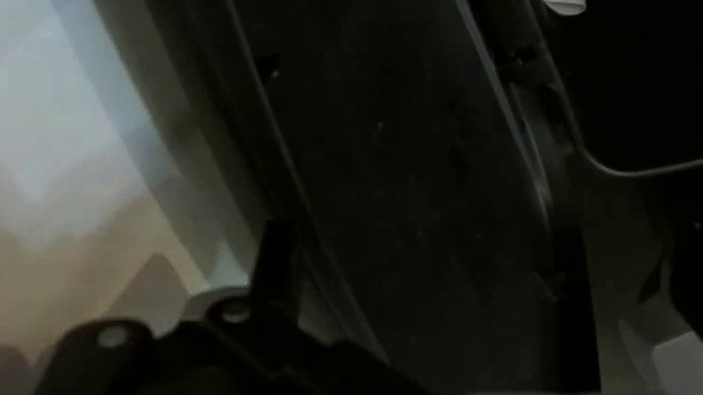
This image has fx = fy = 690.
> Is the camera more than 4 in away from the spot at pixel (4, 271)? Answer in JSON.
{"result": true}
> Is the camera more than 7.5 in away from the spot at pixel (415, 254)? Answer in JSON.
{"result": true}
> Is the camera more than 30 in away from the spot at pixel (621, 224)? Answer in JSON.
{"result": false}
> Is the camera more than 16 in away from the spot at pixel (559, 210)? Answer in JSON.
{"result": true}
